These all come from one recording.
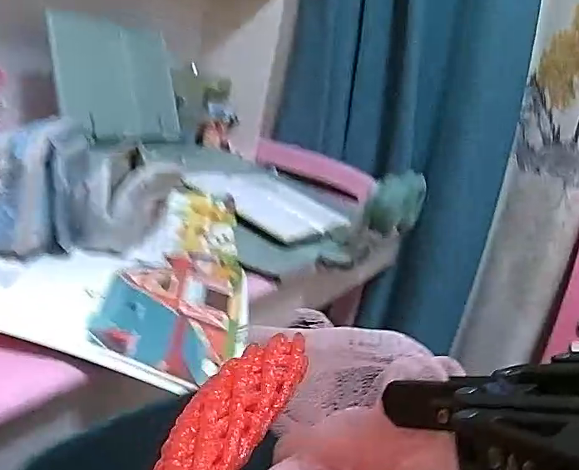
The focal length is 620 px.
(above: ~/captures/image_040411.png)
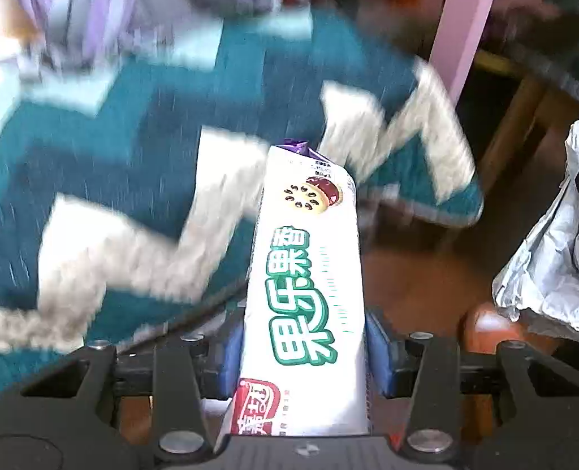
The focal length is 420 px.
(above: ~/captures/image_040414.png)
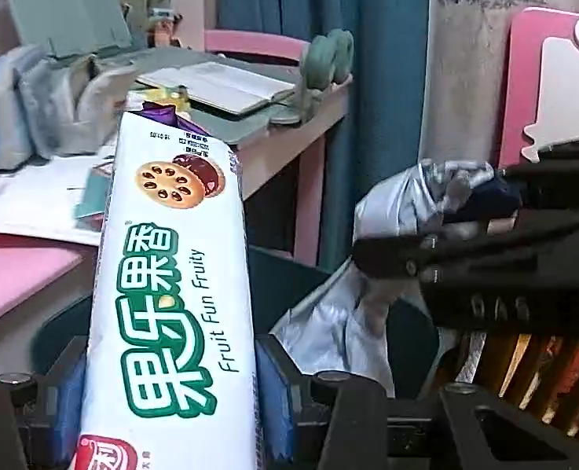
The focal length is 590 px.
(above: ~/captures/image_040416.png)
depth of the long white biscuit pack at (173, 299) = 0.12 m
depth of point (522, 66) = 1.14 m
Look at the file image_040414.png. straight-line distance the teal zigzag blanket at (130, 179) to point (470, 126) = 0.52 m
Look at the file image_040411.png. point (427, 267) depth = 1.29 m
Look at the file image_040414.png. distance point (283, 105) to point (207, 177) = 0.12 m
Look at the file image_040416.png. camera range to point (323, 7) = 1.27 m
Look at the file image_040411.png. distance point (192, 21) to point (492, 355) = 0.95 m
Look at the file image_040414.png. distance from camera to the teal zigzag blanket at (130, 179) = 0.34 m
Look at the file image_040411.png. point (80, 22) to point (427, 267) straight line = 0.82 m
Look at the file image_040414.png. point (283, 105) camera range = 0.41 m
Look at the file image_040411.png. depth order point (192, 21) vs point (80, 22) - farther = point (192, 21)
